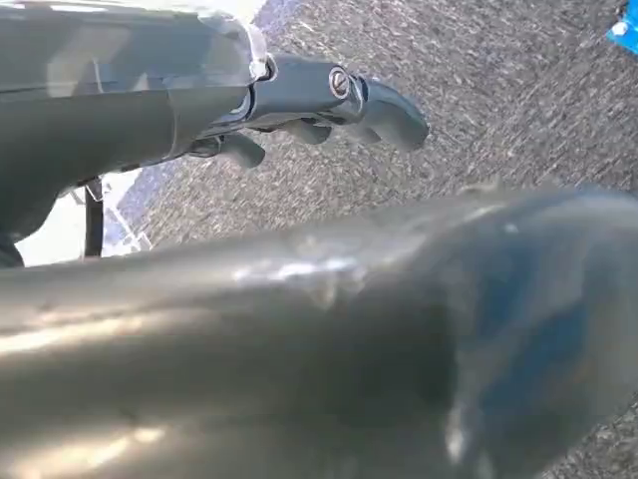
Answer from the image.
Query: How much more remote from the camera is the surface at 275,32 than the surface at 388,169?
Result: 0.170 m.
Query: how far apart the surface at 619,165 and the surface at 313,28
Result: 0.456 m.
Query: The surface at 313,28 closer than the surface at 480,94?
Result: No.
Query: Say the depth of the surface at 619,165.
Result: 0.395 m.
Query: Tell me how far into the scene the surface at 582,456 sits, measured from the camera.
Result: 0.352 m.
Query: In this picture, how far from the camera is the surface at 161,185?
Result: 0.738 m.
